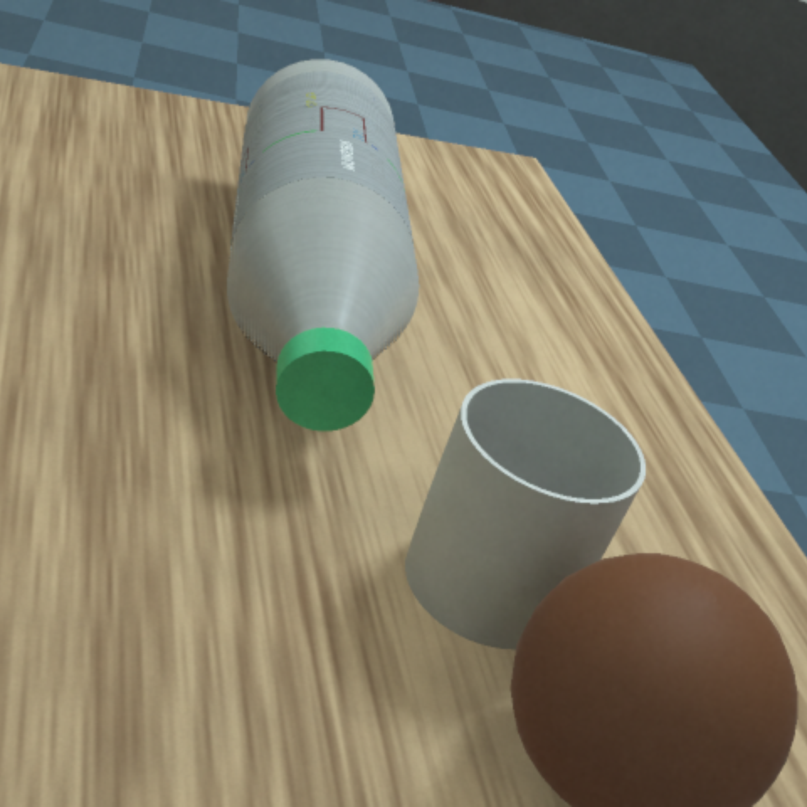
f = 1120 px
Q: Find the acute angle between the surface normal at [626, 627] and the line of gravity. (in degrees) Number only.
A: 37
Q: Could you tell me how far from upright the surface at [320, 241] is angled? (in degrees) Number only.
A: 59
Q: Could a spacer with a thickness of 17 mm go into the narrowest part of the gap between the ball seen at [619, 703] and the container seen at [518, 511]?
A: nope
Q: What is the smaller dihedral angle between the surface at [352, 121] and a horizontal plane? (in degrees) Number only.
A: 7
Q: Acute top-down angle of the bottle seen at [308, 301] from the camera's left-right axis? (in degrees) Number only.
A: 86
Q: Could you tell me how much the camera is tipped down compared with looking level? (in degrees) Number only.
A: 33
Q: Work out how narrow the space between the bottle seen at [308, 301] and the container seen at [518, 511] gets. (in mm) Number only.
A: 29
